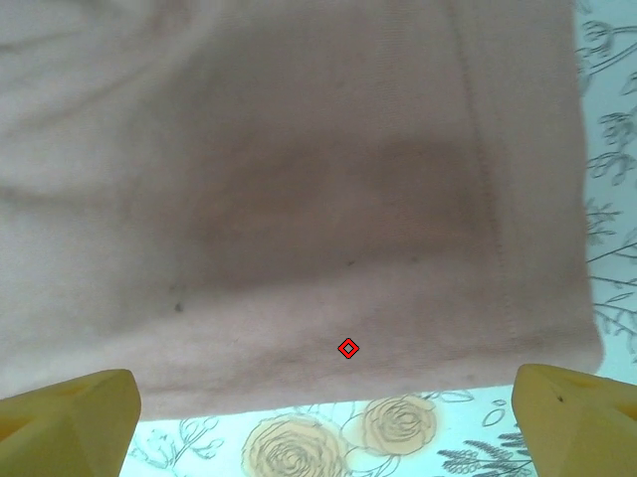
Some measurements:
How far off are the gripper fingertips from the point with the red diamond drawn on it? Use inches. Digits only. 1.7
